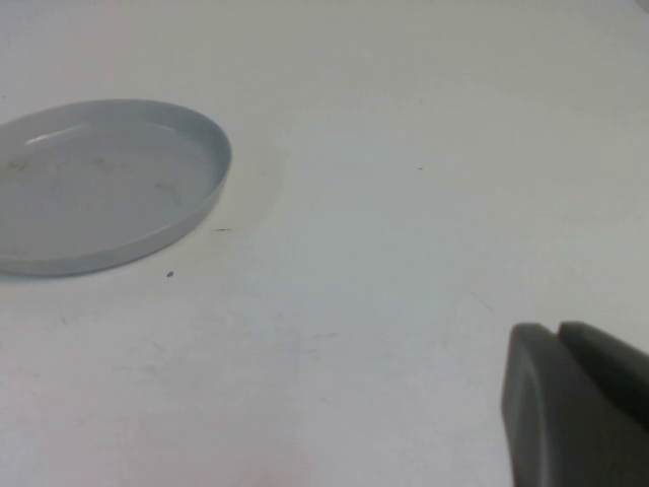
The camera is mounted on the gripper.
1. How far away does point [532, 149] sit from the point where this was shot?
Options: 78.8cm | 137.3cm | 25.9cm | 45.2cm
45.2cm
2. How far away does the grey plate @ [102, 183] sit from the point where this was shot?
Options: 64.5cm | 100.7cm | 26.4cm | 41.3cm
41.3cm
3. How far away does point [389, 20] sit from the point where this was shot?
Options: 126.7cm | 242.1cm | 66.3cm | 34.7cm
66.3cm
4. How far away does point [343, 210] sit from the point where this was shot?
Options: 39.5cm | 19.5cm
39.5cm
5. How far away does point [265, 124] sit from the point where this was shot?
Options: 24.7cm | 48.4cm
48.4cm
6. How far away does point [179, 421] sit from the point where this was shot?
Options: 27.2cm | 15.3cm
27.2cm
